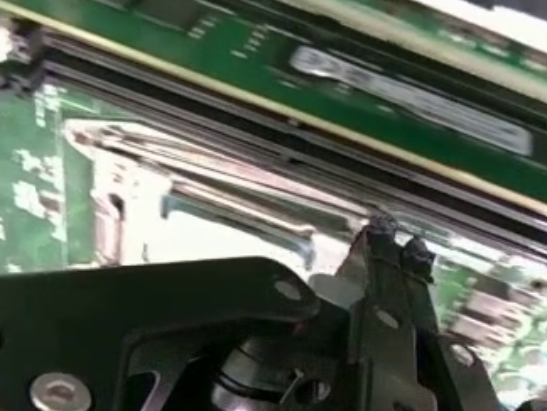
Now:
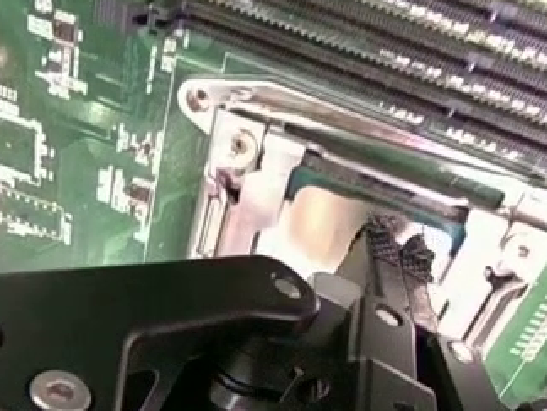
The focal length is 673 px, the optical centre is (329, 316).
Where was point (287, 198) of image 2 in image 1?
[163, 218]
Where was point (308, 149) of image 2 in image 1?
[173, 180]
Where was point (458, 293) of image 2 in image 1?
hidden
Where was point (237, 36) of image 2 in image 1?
[96, 91]
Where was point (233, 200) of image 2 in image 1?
[121, 217]
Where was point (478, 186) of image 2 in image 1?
[322, 214]
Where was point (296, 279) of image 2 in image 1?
on the gripper
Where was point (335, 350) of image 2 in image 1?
on the gripper
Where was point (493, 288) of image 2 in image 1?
hidden
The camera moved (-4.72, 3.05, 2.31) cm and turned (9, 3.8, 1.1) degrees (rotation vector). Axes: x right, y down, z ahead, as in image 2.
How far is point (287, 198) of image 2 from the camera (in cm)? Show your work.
Match in image 1: (163, 218)
Lens distortion: small
With the camera's turn undone = (163, 218) rotated by (-9, -3.8, -1.1) degrees = (116, 327)
Disparity in x = 116 - 287 = -171 px
Pixels from centre = 116 - 329 = -213 px
Depth = (focal length * move right - pixels from centre * move ahead) / disparity = (673 * (-4.72) - (-213) * 2.31) / (-171) = (-3176.56 - (-492.03)) / (-171) = -2684.53 / (-171) = 15.7 cm
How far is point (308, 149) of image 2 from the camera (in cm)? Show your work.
Match in image 1: (173, 180)
Lens distortion: small
With the camera's turn undone = (173, 180) rotated by (-9, -3.8, -1.1) degrees = (127, 290)
Disparity in x = 127 - 308 = -181 px
Pixels from centre = 127 - 329 = -202 px
Depth = (focal length * move right - pixels from centre * move ahead) / disparity = (673 * (-4.72) - (-202) * 2.31) / (-181) = (-3176.56 - (-466.62)) / (-181) = -2709.94 / (-181) = 15.0 cm
